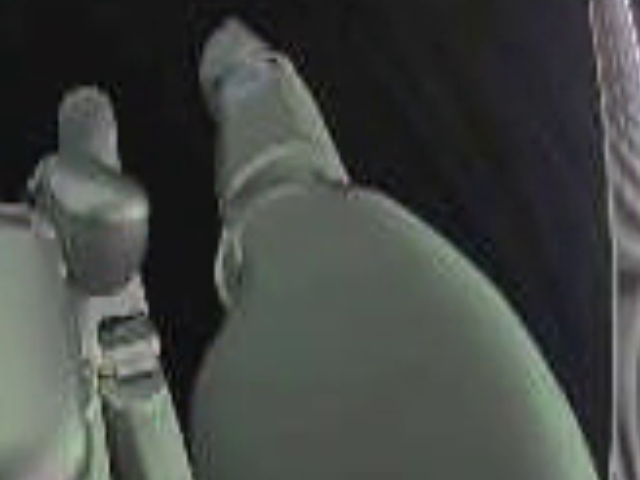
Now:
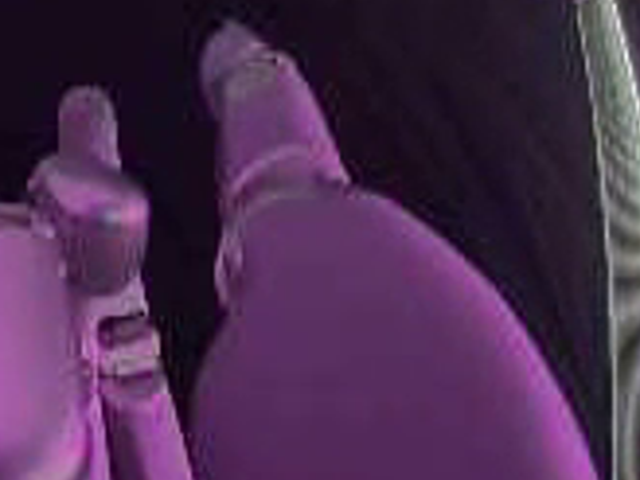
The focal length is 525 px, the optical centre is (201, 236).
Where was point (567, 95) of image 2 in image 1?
[577, 86]
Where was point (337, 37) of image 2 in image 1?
[349, 13]
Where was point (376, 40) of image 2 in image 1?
[387, 19]
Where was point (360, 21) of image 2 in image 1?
out of view
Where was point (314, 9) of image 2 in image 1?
out of view
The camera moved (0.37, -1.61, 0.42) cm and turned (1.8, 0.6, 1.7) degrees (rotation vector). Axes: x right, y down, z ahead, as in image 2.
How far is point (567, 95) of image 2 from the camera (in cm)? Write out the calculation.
Same point in image 1: (577, 86)
Lens distortion: too large to triangulate
Depth ≈ 167.2 cm
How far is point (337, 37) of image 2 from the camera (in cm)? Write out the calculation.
Same point in image 1: (349, 13)
Lens distortion: too large to triangulate
Depth ≈ 99.6 cm
